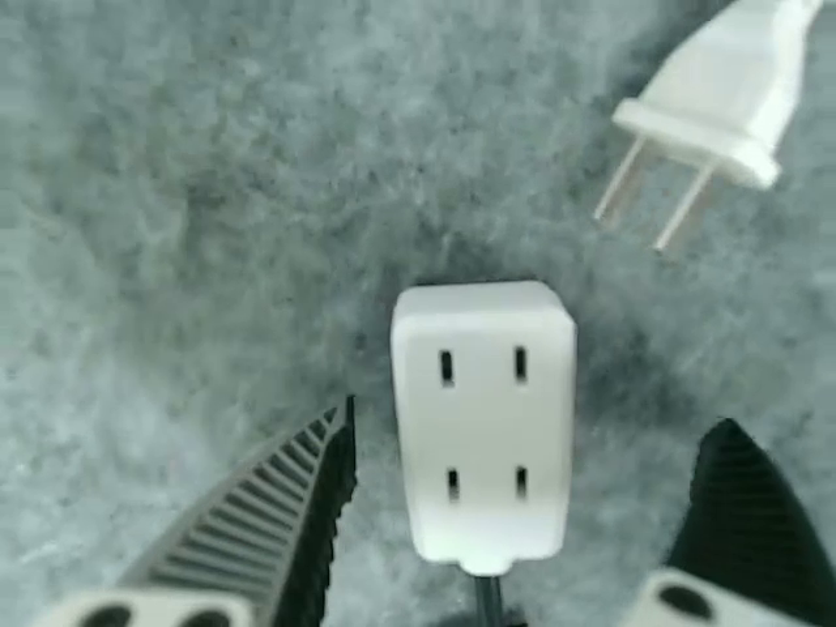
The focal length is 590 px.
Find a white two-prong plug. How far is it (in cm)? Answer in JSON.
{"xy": [725, 106], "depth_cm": 8.8}
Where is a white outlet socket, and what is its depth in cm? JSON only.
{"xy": [483, 418], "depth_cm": 10.3}
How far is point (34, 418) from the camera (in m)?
0.136
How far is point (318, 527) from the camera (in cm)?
9.4
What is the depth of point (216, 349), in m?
0.127
